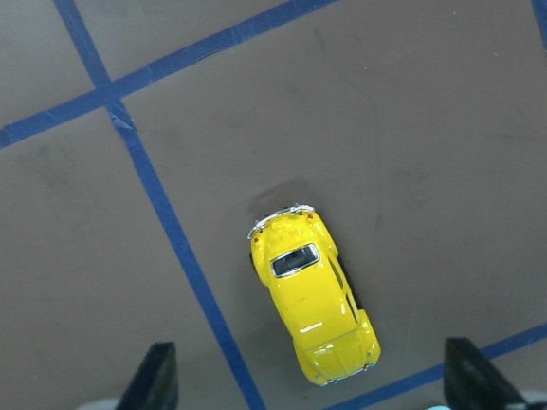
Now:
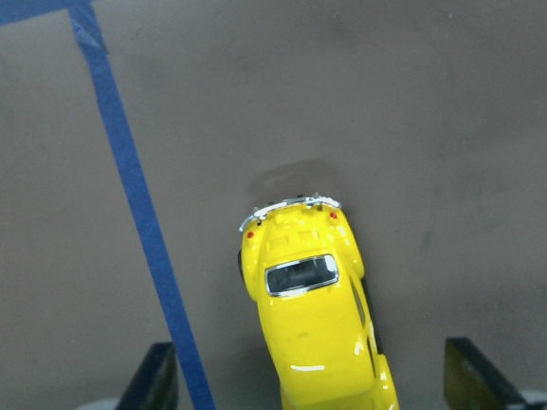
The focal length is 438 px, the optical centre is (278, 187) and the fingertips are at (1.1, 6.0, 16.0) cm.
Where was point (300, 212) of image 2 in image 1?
[288, 218]
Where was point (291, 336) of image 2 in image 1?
[294, 301]
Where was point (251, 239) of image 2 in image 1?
[257, 243]
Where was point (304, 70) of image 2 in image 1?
[274, 121]
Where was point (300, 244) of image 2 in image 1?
[291, 240]
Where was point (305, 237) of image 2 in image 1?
[294, 235]
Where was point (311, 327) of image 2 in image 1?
[307, 294]
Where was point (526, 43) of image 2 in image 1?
[420, 78]
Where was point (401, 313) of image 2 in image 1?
[370, 277]
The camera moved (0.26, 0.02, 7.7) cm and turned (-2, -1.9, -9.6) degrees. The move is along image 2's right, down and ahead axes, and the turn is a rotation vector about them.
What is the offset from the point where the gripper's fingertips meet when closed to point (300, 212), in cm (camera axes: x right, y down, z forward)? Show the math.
Same point in image 1: (288, 218)
Lens distortion: small
Corrected for the turn = (288, 218) rotated by (2, 1.9, 9.6) degrees = (298, 205)
Parallax in y = 205 − 212 = -7 px, too small to triangulate
Depth ≈ 16.7 cm
Right of the camera = (x − centre x) × depth / focal length = (300 − 278) × 16.7 / 438 = 0.8 cm
Down from the camera = (y − centre y) × depth / focal length = (212 − 187) × 16.7 / 438 = 1.0 cm
From the fingertips = (right, down, depth) − fingertips = (0.8, 1.0, 16.7) − (1.1, 6.0, 16.0) = (-0.3, -5.0, 0.7) cm
Between the fingers? no
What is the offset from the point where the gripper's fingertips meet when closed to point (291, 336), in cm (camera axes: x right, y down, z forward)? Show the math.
Same point in image 1: (294, 301)
Lens distortion: small
Corrected for the turn = (294, 301) rotated by (2, 1.9, 9.6) degrees = (290, 287)
Parallax in y = 287 − 336 = -49 px
Pixels from centre = 287 − 187 = 100 px
Depth = (focal length × move down − pixels from centre × move ahead) / parallax = (438 × 0.02 − 100 × 7.7) / (-49) = (8.76 − 770) / (-49) = -761.24 / (-49) = 15.5 cm
Right of the camera = (x − centre x) × depth / focal length = (291 − 278) × 15.5 / 438 = 0.5 cm
Down from the camera = (y − centre y) × depth / focal length = (336 − 187) × 15.5 / 438 = 5.3 cm
From the fingertips = (right, down, depth) − fingertips = (0.5, 5.3, 15.5) − (1.1, 6.0, 16.0) = (-0.6, -0.7, -0.5) cm
Between the fingers? yes
